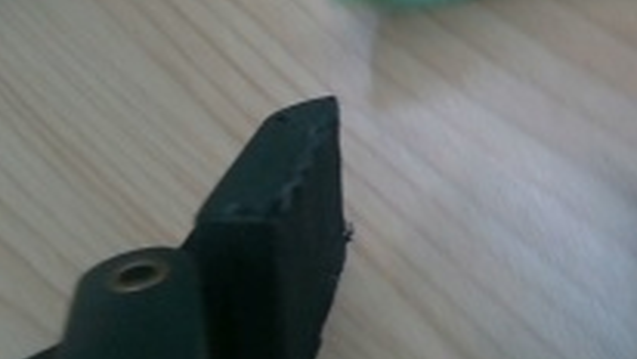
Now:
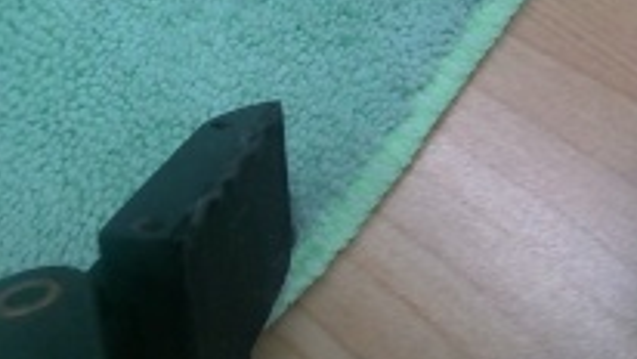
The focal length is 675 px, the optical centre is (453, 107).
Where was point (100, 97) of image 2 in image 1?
moved
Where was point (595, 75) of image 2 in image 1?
out of view
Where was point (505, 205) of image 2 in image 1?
out of view
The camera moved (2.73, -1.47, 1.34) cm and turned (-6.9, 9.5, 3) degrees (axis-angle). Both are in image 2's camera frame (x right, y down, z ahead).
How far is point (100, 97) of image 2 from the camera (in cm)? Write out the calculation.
In image 1: it moved, so can't triangulate
Depth by eye ~ 11.6 cm
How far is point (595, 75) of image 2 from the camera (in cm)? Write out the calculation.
In image 1: out of view, so can't triangulate
Depth by eye ~ 11.9 cm
